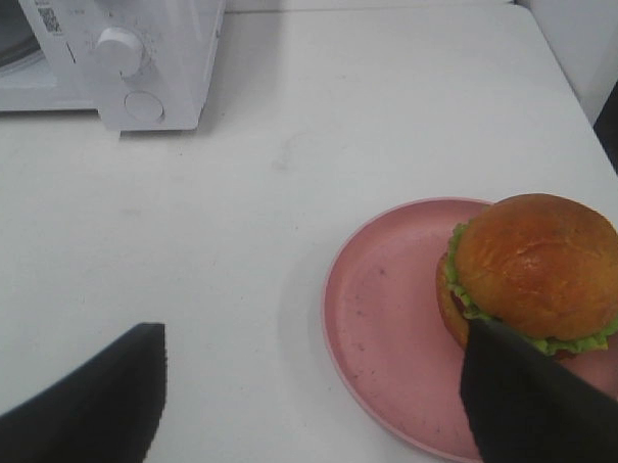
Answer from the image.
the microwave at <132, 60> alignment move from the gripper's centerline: 5.8 inches to the left, 1.9 inches up.
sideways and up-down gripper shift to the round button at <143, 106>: 6.1 inches to the left, 0.2 inches up.
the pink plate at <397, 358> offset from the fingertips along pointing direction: 7.9 inches.
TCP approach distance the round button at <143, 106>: 15.8 inches.
